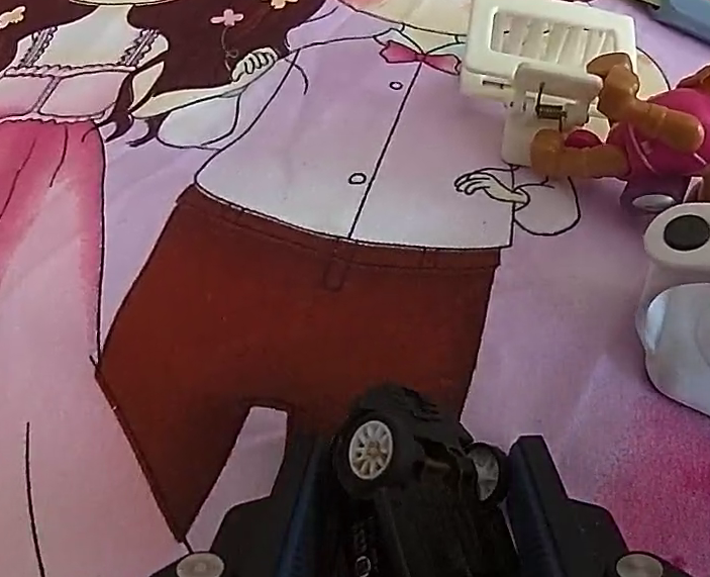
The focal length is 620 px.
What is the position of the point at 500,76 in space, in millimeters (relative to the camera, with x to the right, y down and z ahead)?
(39, -59, 161)

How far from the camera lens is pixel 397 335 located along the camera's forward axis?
0.135 meters

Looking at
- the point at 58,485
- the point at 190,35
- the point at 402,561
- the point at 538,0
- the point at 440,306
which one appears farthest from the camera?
the point at 190,35

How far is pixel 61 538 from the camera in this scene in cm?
10.8

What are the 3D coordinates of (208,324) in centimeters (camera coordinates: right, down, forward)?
(-3.3, 0.8, 13.5)

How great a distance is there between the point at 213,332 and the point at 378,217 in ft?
0.164

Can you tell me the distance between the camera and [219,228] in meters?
0.150

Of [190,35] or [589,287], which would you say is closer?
[589,287]

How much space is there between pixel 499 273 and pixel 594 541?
0.246 feet

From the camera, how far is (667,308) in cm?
11.9

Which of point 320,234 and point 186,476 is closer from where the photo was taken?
point 186,476

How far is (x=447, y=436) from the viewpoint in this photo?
103mm

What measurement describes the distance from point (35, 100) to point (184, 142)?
0.064 m

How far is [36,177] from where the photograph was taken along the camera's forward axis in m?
0.159

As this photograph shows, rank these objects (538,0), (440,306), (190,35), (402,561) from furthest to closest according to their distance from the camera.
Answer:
(190,35) → (538,0) → (440,306) → (402,561)

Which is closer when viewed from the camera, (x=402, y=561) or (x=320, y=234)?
(x=402, y=561)

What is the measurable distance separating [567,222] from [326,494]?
95 mm

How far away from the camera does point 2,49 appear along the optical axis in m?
0.196

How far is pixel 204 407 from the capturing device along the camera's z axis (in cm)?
12.5

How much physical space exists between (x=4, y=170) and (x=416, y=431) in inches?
5.58

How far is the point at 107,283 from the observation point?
14.0 cm

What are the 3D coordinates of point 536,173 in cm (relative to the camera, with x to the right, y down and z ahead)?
(5.0, -3.2, 16.6)
